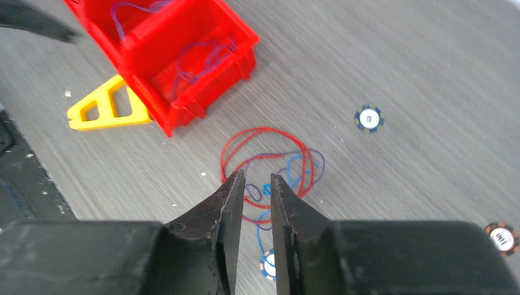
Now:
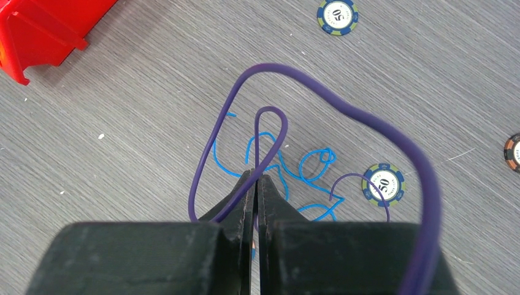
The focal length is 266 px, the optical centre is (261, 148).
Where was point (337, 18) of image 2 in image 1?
[368, 121]
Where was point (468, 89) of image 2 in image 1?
[459, 183]
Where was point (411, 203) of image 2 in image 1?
hidden
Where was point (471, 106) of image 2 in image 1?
[460, 196]
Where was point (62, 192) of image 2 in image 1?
[174, 205]
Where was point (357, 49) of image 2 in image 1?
[379, 143]
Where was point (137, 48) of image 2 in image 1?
[234, 121]
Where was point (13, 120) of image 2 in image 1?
[154, 155]
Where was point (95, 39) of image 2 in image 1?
[210, 112]
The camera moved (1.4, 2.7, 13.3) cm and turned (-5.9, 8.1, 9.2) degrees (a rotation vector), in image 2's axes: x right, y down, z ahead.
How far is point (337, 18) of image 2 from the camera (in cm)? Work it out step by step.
In image 1: (368, 121)
Lens distortion: small
Corrected for the turn = (368, 121) rotated by (5.9, -8.1, -9.2) degrees = (320, 81)
Parallax in y = 81 - 18 = 63 px
Pixels from centre = 81 - 148 = -67 px
Depth = (focal length * move down - pixels from centre * move ahead) / parallax = (266 * 2.7 - (-67) * 13.3) / 63 = (718.2 - (-891.1)) / 63 = 1609.3 / 63 = 25.5 cm
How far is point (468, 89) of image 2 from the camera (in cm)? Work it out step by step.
In image 1: (459, 183)
Lens distortion: small
Corrected for the turn = (459, 183) rotated by (5.9, -8.1, -9.2) degrees = (406, 127)
Parallax in x = 406 - 468 = -62 px
Pixels from centre = 406 - 261 = 145 px
Depth = (focal length * move right - pixels from centre * move ahead) / parallax = (266 * 1.4 - 145 * 13.3) / (-62) = (372.4 - 1928.5) / (-62) = -1556.1 / (-62) = 25.1 cm
